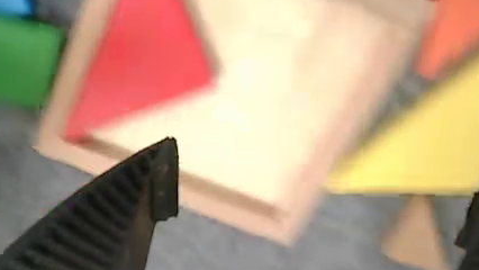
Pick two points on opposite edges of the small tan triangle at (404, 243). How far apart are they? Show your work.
Real span ~ 2.7 cm
Edges: (382, 249), (440, 234)
Apparent span = sqrt((440 - 382)**2 + (249 - 234)**2) = 60 px
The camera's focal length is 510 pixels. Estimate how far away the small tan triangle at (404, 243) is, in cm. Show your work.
Depth = focal length * real span / apparent span = 510 * 2.7 / 60 = 22.9 cm
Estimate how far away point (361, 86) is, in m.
0.206
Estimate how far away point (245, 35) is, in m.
0.205
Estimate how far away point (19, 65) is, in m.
0.200
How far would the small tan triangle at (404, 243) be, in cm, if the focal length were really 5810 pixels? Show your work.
Depth = focal length * real span / apparent span = 5810 * 2.7 / 60 = 261.5 cm
